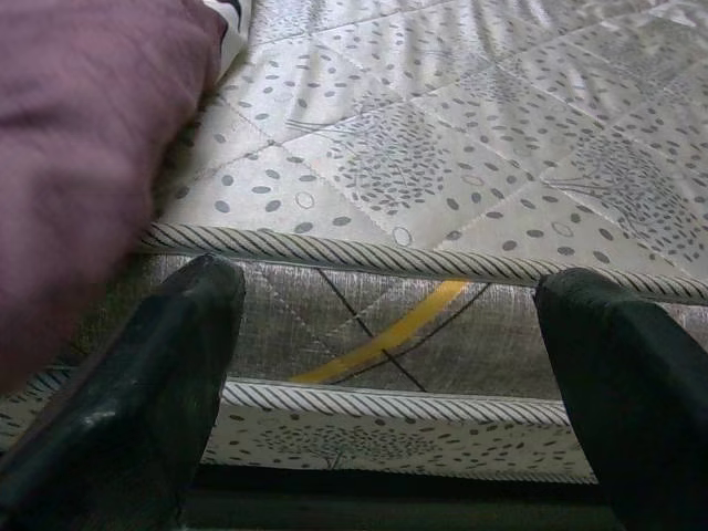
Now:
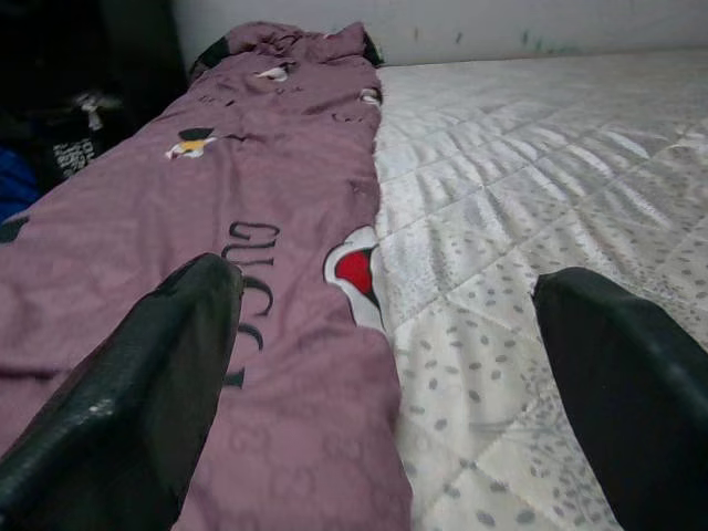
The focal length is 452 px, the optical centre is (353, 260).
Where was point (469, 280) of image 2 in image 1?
[340, 27]
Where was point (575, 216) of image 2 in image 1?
[469, 2]
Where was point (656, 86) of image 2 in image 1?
out of view
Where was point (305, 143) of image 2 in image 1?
out of view
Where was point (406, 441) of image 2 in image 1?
[225, 123]
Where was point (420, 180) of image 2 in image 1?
out of view
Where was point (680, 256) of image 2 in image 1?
[543, 50]
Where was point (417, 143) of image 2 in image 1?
out of view
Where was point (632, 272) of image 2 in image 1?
[494, 52]
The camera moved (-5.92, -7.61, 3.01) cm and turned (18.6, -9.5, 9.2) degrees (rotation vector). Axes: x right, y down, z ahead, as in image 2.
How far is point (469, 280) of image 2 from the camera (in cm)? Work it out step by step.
Same point in image 1: (340, 27)
Lens distortion: small
Corrected for the turn = (340, 27) rotated by (-18.6, 9.5, -9.2) degrees = (391, 189)
Disparity in y = 189 − 280 = -91 px
Pixels from centre = 189 − 260 = -71 px
Depth = (focal length × move down − pixels from centre × move ahead) ÷ disparity = (452 × (-7.61) − (-71) × 3.01) ÷ (-91) = (-3439.72 − (-213.71)) ÷ (-91) = -3226.01 ÷ (-91) = 35.5 cm
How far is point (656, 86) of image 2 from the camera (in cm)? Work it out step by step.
Same point in image 1: out of view, so can't triangulate
Depth by eye ≈ 87.8 cm
